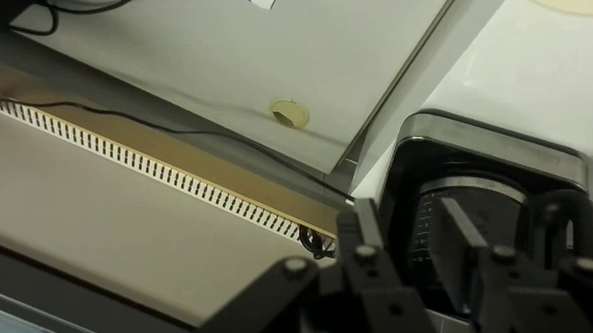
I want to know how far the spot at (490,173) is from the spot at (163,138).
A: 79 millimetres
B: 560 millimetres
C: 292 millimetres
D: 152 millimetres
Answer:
B
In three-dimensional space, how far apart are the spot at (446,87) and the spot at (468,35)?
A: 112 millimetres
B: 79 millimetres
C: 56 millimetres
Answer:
C
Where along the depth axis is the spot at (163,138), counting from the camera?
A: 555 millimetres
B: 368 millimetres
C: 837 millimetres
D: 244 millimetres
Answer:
C
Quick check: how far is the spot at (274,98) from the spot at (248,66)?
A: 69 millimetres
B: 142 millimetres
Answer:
A
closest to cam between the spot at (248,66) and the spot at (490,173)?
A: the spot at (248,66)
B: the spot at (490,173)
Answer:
B
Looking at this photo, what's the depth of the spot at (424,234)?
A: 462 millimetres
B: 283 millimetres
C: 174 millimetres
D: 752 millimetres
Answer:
A
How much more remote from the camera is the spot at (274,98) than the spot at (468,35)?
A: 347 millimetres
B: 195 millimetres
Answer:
A
